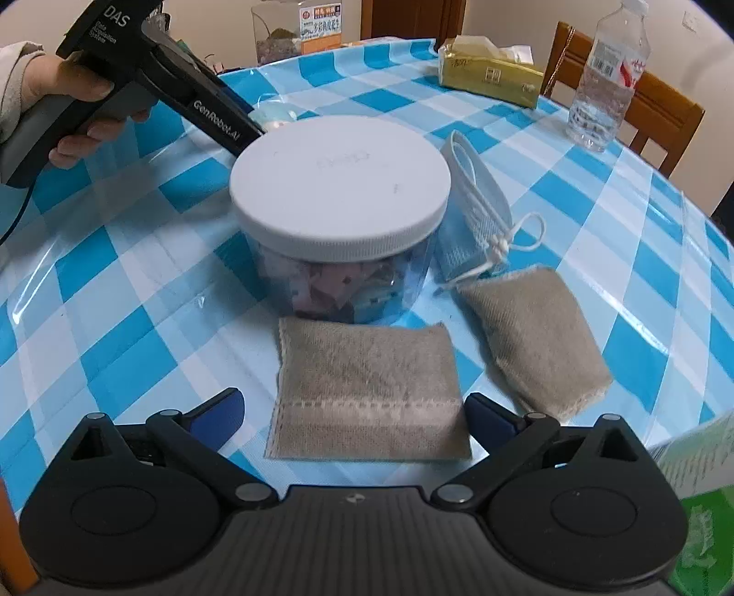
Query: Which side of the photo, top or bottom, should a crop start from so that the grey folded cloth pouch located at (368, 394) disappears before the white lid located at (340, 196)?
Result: Bottom.
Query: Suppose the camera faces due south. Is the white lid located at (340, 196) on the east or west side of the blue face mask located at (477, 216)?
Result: East.
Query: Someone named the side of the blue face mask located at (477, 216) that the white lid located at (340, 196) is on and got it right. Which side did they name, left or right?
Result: Left.
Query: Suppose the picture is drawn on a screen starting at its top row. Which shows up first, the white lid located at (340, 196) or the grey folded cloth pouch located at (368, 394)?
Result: The white lid.
